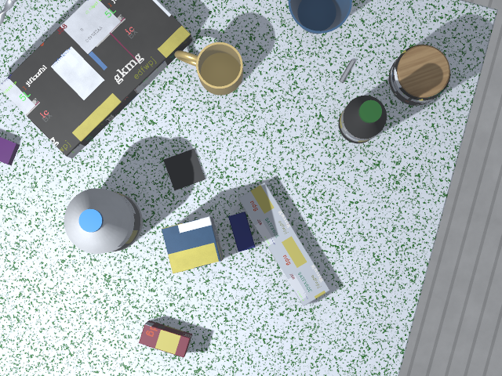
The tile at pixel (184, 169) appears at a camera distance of 7.2 feet.
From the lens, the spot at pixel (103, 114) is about 6.9 feet away.
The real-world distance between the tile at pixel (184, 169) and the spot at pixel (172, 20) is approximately 0.7 feet.
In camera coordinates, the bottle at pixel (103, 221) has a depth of 6.2 feet.
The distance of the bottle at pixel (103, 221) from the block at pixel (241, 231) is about 1.1 feet.
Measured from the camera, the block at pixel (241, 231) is 7.1 feet away.
